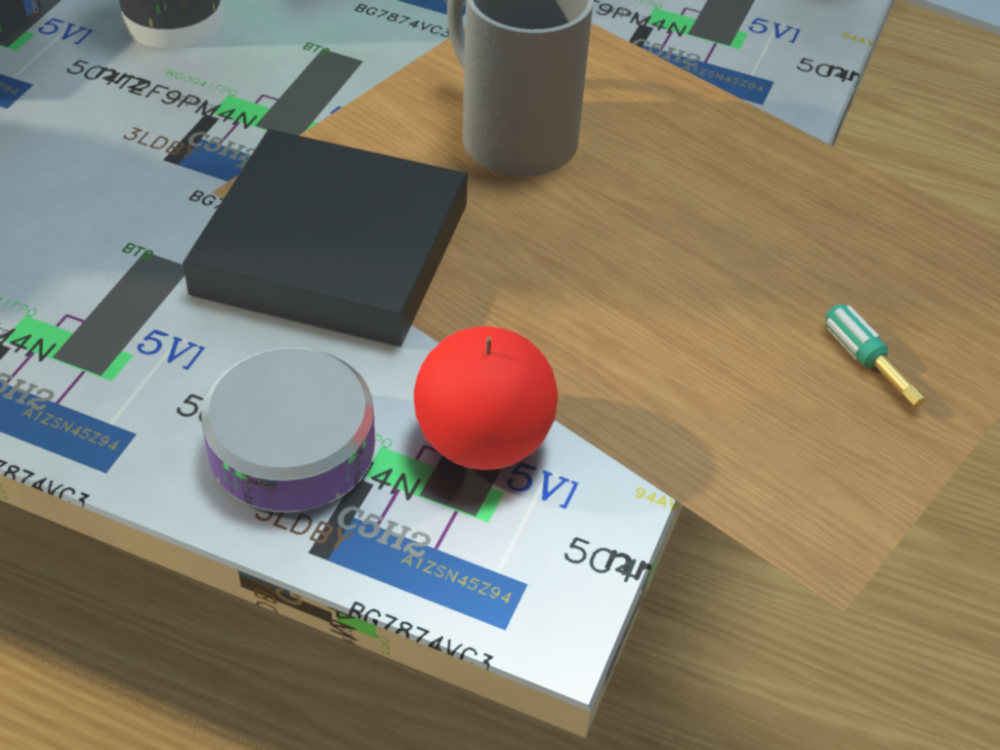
Q1. Guess how far the can at (289, 429) is from the lens.
A1. 680 millimetres

Q2. Not the pixel distance, the real one: how far is the can at (289, 429) from the box at (328, 236)?
A2. 146 millimetres

Q3. what is distance of the box at (328, 236) to the camera
A3. 782 millimetres

Q4. Tell me the distance between the camera and the screwdriver at (868, 348).
A4. 759 millimetres

